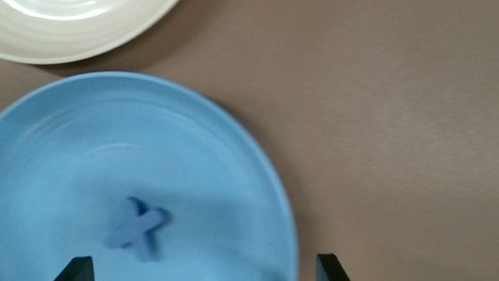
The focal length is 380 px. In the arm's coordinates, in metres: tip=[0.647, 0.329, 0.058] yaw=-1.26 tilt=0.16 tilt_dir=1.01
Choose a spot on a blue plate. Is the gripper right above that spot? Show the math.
Blue plate: at (45, 180)
Spot straight below the gripper: (220, 229)
Offset right in the picture ≈ -0.103 m
Offset up in the picture ≈ 0.028 m
Picture right, in the arm's axes = (cos(yaw), sin(yaw)) = (cos(-1.26), sin(-1.26)) = (0.306, -0.952)
Picture up, in the arm's axes = (-sin(yaw), cos(yaw)) = (0.952, 0.306)
Move = offset right * picture right + offset up * picture up = -0.103 * (0.306, -0.952) + 0.028 * (0.952, 0.306) = (-0.005, 0.107) m
Goal = tip + move = (0.647, 0.329) + (-0.005, 0.107) = (0.642, 0.436) m
Length of the move = sqrt((-0.005)^2 + 0.107^2) = 0.107 m
Lined up (within 0.02 m)? 0.107 >= 0.02, so no
